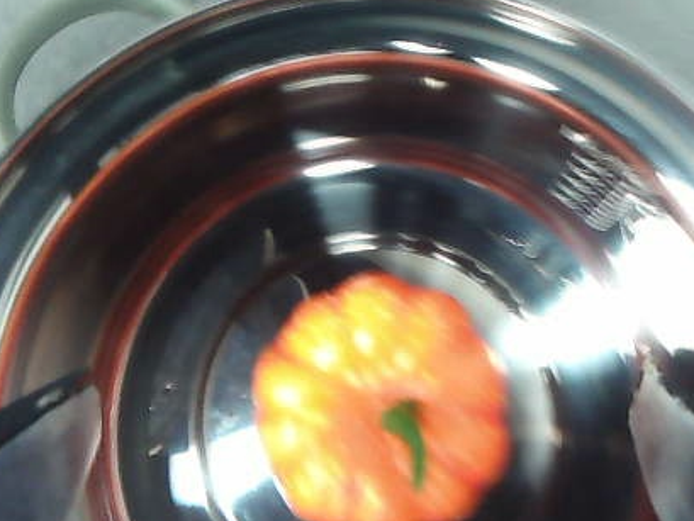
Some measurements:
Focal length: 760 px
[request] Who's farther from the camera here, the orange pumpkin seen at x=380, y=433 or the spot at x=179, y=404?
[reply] The spot at x=179, y=404.
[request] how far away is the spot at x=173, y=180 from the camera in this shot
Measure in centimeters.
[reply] Its depth is about 23 centimeters.
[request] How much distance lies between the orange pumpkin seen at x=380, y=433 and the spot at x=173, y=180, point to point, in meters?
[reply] 0.10 meters or so.
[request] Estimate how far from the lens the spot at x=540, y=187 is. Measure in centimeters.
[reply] About 25 centimeters.
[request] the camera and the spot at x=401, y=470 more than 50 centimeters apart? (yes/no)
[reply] no
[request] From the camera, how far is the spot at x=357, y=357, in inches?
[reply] Around 9 inches.
